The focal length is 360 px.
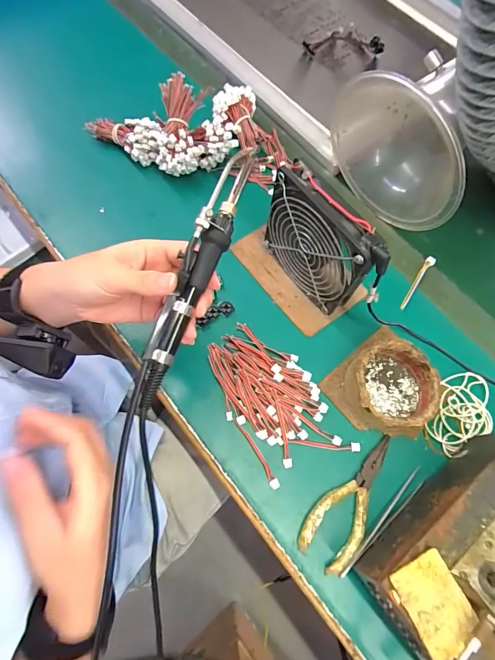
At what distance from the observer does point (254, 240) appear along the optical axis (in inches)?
17.07

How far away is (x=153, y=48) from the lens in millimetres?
552

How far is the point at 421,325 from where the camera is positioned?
41.1 centimetres

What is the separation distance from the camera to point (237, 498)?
329mm

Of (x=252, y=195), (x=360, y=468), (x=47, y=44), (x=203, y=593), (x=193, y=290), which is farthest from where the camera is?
(x=203, y=593)

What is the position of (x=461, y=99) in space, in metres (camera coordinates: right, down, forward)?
(0.183, -0.196, 0.305)

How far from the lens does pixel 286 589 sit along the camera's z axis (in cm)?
90.9

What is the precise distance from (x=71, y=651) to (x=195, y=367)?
0.788ft

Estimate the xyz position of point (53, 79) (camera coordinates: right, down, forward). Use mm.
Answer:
(-399, -515, 734)

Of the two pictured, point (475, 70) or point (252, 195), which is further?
point (252, 195)

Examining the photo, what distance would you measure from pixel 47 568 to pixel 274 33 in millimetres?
783

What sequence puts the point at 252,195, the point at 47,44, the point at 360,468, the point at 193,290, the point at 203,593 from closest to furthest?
the point at 193,290
the point at 360,468
the point at 252,195
the point at 47,44
the point at 203,593

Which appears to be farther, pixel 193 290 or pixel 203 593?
pixel 203 593

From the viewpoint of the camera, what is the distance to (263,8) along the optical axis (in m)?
0.62

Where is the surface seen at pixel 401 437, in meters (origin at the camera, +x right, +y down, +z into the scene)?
(0.155, 0.109, 0.360)

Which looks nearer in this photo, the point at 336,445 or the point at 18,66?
the point at 336,445

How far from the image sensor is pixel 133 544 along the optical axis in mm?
424

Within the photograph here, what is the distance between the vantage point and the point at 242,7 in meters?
0.60

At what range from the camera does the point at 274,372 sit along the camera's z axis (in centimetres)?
35.5

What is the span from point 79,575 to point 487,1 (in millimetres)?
453

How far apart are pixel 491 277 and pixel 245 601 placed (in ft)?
3.09

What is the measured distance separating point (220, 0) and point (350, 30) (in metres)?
0.23

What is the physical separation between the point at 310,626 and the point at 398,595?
2.608 ft
